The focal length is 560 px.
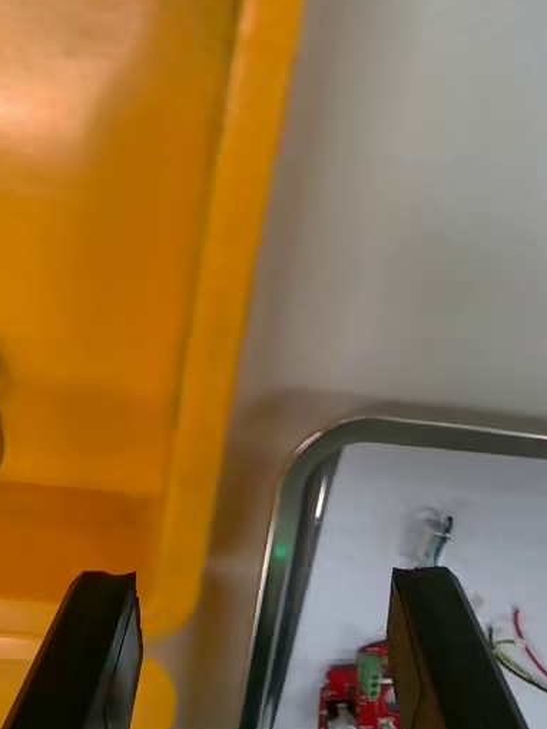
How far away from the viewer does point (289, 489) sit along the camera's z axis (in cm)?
24.5

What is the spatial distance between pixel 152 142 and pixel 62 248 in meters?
0.058

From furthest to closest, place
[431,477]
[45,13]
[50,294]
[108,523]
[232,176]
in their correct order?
1. [431,477]
2. [108,523]
3. [50,294]
4. [45,13]
5. [232,176]

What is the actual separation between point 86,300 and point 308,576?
0.176 meters

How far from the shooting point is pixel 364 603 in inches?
12.01

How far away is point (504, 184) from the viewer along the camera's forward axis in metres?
0.234

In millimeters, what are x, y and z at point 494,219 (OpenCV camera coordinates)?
(96, -63, 240)

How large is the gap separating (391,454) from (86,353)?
0.490 ft

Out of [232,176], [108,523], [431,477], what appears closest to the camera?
[232,176]

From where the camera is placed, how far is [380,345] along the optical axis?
0.257 m

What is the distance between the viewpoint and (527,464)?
282 millimetres

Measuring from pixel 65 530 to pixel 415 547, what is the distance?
6.74 inches

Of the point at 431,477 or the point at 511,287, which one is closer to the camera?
the point at 511,287

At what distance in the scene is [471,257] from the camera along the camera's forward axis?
9.64 inches

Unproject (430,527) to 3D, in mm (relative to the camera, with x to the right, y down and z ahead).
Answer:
(79, 82, 291)

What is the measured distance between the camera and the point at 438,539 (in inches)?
11.55

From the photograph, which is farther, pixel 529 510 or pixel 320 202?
pixel 529 510

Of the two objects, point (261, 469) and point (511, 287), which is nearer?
point (511, 287)

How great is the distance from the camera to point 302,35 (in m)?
0.209

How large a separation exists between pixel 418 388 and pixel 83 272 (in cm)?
15.9

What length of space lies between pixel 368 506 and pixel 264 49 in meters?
0.212

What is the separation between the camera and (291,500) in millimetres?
247

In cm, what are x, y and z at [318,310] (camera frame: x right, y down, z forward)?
(2.0, -2.4, 24.9)
